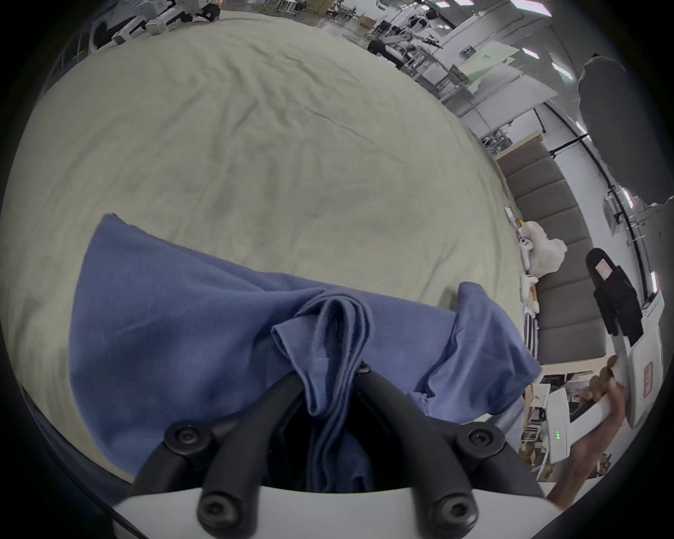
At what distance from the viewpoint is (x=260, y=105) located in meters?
0.140

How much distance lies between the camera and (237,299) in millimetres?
91

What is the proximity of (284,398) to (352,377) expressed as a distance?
30mm

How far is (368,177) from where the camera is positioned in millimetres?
179

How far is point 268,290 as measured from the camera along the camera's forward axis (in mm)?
107

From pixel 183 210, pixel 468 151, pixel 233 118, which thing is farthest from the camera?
pixel 468 151

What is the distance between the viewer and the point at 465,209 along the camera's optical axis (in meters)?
0.291

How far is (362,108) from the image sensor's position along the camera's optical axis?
22.1cm

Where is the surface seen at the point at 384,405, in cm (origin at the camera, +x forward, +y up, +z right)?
(6.1, -5.0, 1.7)

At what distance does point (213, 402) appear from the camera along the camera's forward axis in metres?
0.075

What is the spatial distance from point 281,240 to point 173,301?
7.4 cm

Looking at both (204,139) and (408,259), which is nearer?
(204,139)

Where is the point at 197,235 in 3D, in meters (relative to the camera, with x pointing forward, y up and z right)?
(0.097, 0.020, -0.082)

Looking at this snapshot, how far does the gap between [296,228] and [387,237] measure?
0.268 feet

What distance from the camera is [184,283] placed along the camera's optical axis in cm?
8.1

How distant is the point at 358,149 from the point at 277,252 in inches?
5.79

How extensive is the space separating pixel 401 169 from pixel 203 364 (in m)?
0.262

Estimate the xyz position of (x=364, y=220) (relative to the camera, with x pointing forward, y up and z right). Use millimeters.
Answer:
(162, 42, 23)

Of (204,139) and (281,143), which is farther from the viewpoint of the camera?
(281,143)

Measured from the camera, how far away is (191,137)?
0.103 meters

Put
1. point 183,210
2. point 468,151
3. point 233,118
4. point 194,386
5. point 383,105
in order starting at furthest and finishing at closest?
point 468,151, point 383,105, point 233,118, point 183,210, point 194,386

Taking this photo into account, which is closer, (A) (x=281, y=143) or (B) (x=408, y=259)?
(A) (x=281, y=143)
